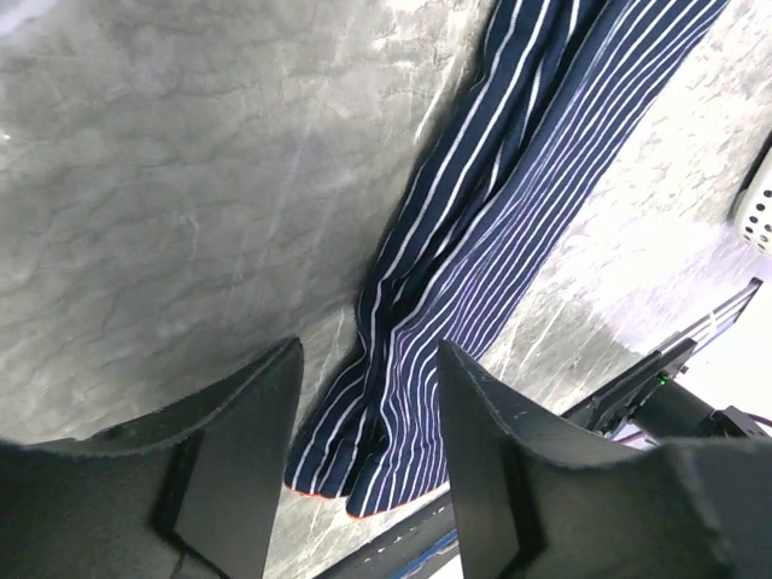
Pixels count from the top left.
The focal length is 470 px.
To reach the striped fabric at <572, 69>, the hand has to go right.
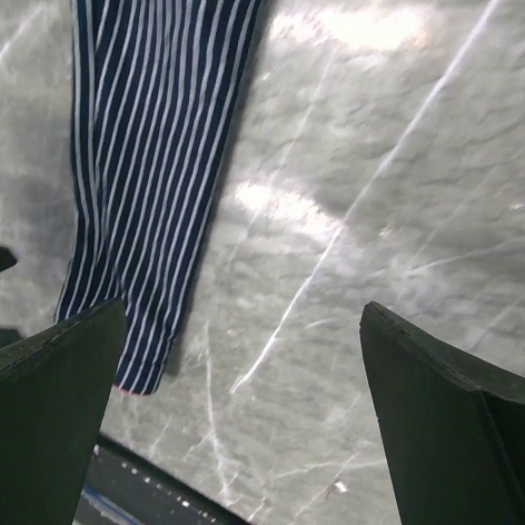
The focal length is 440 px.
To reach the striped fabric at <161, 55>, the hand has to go left.
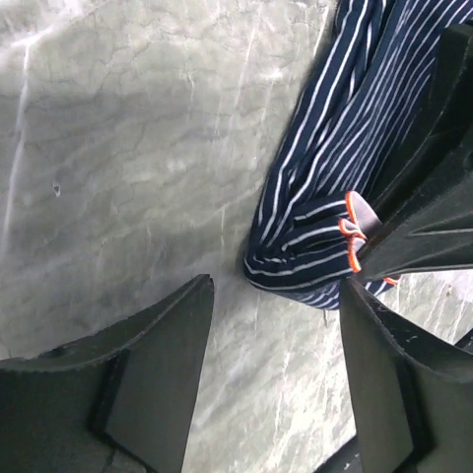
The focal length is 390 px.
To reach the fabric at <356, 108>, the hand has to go right.
